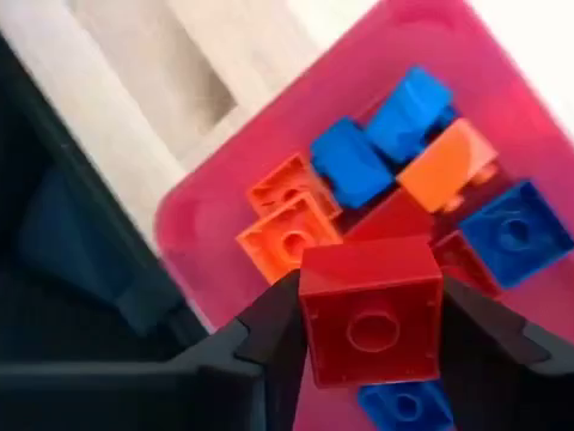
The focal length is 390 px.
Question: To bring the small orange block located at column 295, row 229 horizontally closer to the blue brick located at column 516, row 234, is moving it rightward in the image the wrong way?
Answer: No.

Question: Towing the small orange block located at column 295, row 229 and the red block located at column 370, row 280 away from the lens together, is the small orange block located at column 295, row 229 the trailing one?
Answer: No.

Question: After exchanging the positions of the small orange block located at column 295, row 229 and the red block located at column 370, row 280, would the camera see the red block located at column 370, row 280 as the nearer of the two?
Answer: No.

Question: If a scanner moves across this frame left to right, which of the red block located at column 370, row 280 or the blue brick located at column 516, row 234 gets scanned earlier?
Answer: The red block.

